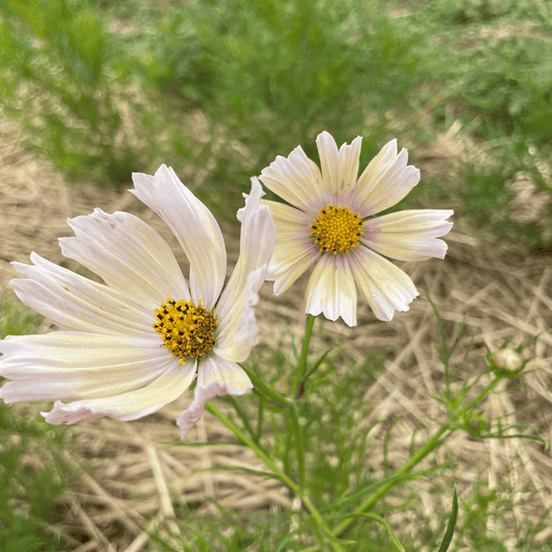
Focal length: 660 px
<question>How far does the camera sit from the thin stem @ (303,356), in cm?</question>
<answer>It's roughly 19.8 cm from the lens.</answer>
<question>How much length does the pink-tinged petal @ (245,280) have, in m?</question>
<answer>Somewhere around 0.046 m.</answer>
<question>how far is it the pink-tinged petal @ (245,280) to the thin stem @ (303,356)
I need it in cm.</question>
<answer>Just about 3.4 cm.</answer>
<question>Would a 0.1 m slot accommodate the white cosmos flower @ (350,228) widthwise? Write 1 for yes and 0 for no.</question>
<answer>1</answer>
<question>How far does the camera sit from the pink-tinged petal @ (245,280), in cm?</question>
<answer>Roughly 17.9 cm.</answer>
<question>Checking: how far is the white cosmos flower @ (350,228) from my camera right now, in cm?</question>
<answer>Approximately 20.8 cm.</answer>
